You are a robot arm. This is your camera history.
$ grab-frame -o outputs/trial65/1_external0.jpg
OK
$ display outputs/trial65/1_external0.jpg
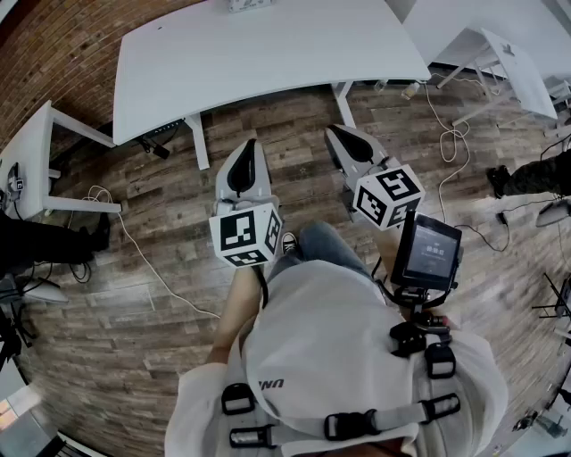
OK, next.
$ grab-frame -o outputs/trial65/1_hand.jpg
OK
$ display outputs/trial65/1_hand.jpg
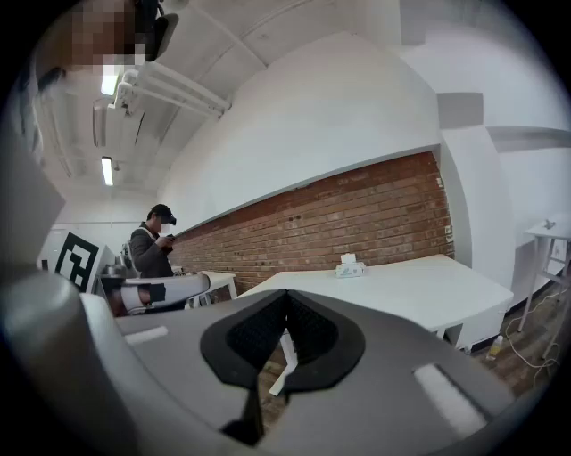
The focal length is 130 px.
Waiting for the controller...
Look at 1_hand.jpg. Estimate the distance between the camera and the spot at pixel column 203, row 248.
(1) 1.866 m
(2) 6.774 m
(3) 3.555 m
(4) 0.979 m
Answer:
1
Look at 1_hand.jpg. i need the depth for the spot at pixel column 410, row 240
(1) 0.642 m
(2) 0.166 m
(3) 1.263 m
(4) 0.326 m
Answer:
1
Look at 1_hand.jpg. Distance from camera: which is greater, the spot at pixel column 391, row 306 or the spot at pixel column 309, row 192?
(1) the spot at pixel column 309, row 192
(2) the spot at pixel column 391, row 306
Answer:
1
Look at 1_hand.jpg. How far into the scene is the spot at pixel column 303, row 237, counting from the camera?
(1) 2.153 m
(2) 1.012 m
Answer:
2
